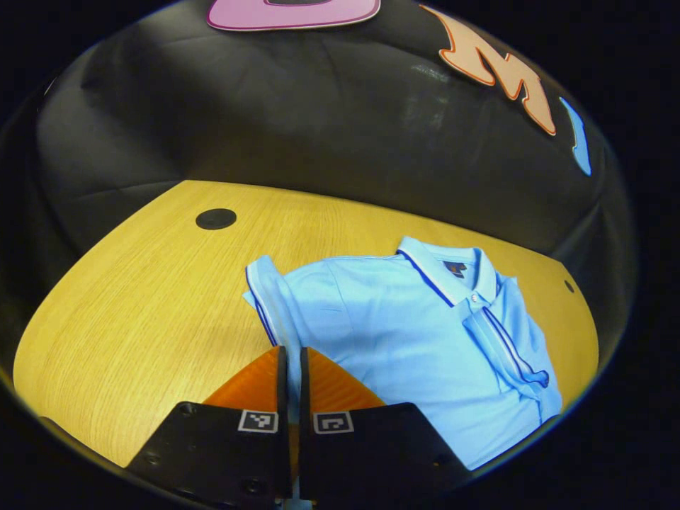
Q: Work out how far the surface at (210, 155) is from the surface at (127, 350). Answer in a sentence.
A: It comes to 33.5 centimetres.
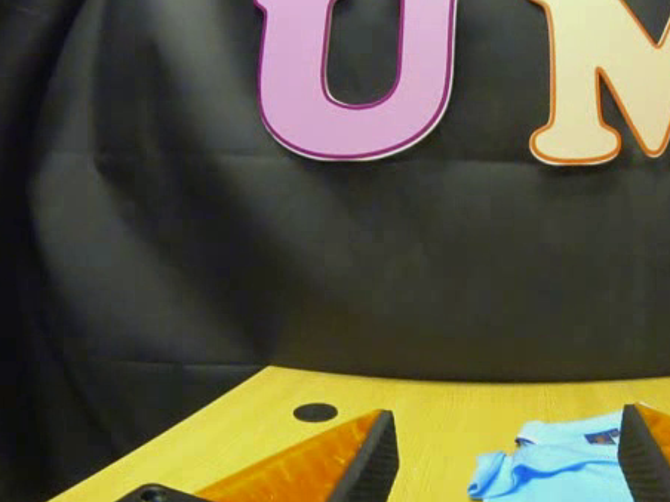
Q: Work out how far the surface at (550, 30) is from the surface at (433, 46). Answer in a sentence.
A: It comes to 15.0 centimetres.
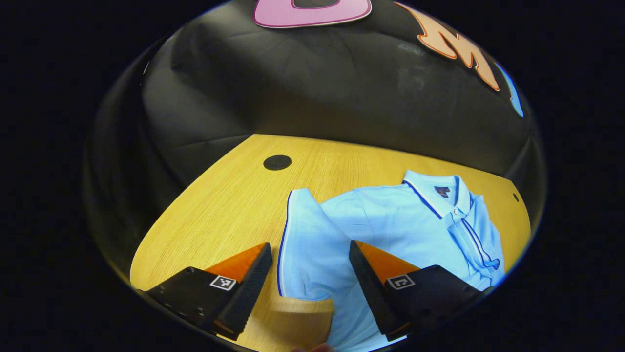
Q: Work out how far the surface at (400, 237) is from the surface at (340, 101). Answer in a sentence.
A: It comes to 29.8 centimetres.
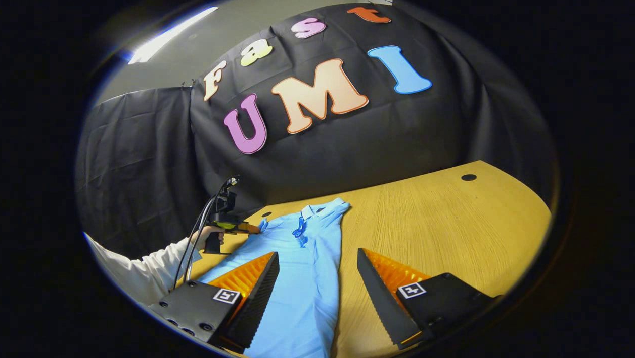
Q: Work out how far the surface at (345, 77) is from the surface at (239, 276). Answer in a sentence.
A: It comes to 71.6 centimetres.
